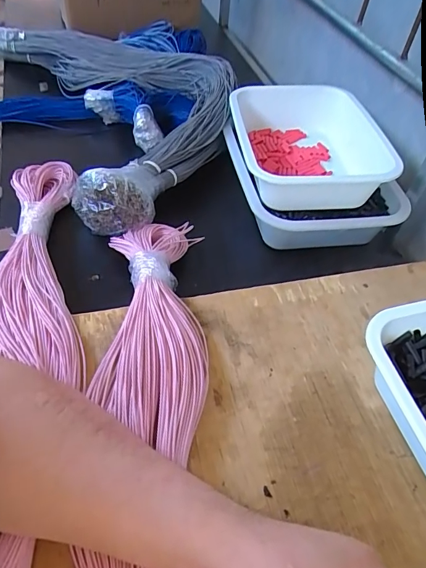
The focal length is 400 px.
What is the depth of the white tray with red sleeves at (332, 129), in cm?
64.9
